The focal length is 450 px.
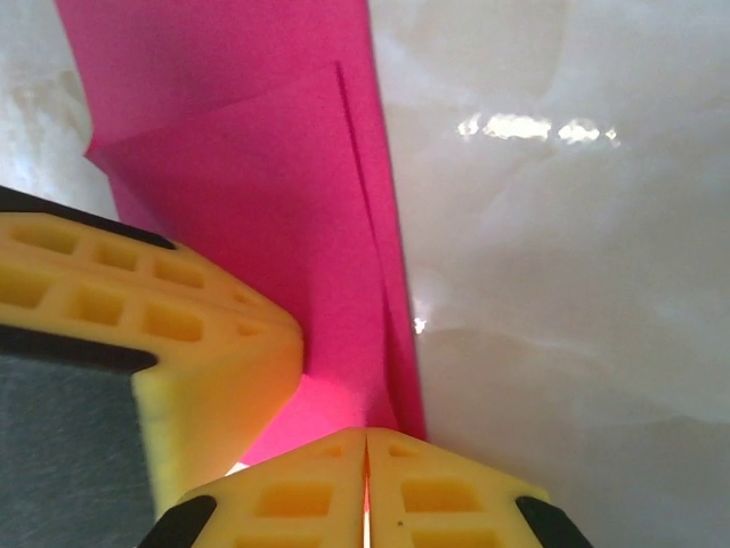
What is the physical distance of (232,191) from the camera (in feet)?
0.31

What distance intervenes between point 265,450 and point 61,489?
0.06 meters

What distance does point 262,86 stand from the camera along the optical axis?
84mm

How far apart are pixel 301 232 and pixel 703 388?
0.222 feet

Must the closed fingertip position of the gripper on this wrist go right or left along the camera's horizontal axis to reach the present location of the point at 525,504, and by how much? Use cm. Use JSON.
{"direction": "right", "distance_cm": 2.1}

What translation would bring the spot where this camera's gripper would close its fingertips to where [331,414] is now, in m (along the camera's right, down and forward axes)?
(-0.008, -0.006, 0.004)

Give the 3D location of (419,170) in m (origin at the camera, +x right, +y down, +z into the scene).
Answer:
(0.009, -0.017, 0.072)

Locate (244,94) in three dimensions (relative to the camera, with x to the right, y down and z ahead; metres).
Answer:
(-0.024, -0.036, 0.087)

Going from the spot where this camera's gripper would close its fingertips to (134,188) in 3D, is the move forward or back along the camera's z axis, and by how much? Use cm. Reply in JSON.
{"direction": "forward", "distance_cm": 2.2}

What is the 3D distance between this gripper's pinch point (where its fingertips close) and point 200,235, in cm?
6.1

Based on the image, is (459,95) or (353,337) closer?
(459,95)

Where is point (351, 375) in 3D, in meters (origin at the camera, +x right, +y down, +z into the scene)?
(-0.003, 0.019, 0.090)

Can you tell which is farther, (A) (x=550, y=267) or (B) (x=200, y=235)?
(B) (x=200, y=235)

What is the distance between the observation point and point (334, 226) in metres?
0.08

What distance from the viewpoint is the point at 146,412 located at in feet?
0.21

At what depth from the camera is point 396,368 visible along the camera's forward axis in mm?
84

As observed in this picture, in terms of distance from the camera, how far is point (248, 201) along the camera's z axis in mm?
93

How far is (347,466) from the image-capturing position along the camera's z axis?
7.3 cm

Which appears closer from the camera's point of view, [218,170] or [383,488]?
[383,488]

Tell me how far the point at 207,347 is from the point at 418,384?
0.125 ft

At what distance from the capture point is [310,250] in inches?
3.44

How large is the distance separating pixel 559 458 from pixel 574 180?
44 mm

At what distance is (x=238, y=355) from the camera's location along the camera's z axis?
0.08 meters

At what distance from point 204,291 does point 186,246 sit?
0.075 ft

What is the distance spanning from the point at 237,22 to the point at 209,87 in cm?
1.5
